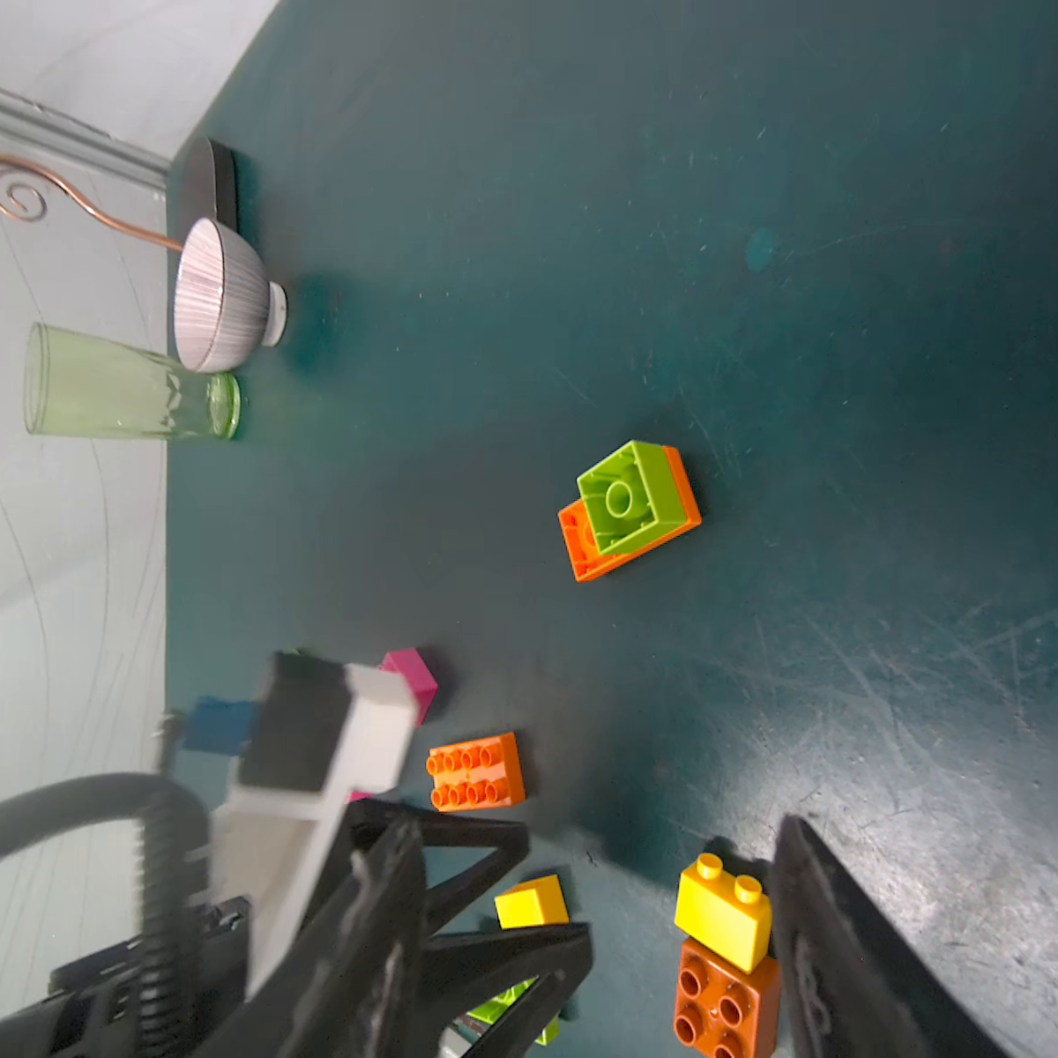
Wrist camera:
Q: Scanning the photo from top to bottom, do you reach the green brick located at (630, 494) after the orange brick located at (477, 769)?
A: no
Q: In a coordinate system for this image where y increases upward, would the orange brick located at (477, 769) get a lower y value than the green brick located at (630, 494)?
A: yes
